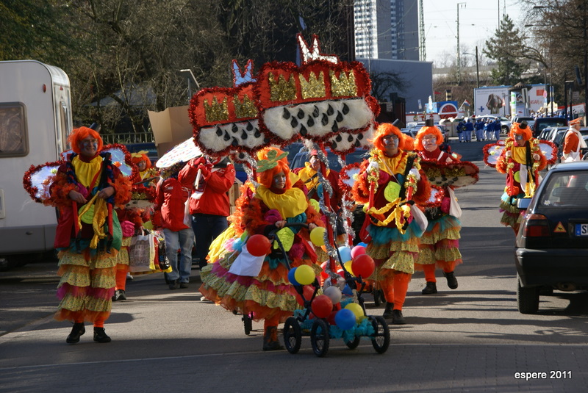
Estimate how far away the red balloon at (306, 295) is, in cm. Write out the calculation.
Edge pixels: (304, 285), (304, 307)
Real span ≈ 18.8 cm
Span in the image = 307 - 285 = 22 px
Focal length ≈ 1700 px
Distance from the camera = focal length × real span / span in the image = 1700 × 18.8 / 22 = 1452.7 cm
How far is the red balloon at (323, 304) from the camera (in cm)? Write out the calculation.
Edge pixels: (322, 294), (322, 318)
Real span ≈ 19.6 cm
Span in the image = 318 - 294 = 24 px
Distance from the camera = focal length × real span / span in the image = 1700 × 19.6 / 24 = 1388.3 cm
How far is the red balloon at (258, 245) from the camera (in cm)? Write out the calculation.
Edge pixels: (245, 245), (271, 245)
Real span ≈ 21.5 cm
Span in the image = 271 - 245 = 26 px
Distance from the camera = focal length × real span / span in the image = 1700 × 21.5 / 26 = 1405.8 cm
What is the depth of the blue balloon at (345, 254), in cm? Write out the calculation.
Edge pixels: (341, 246), (346, 262)
Real span ≈ 15.4 cm
Span in the image = √((346 - 341)² + (262 - 246)²) = 17 px
Distance from the camera = focal length × real span / span in the image = 1700 × 15.4 / 17 = 1540.0 cm
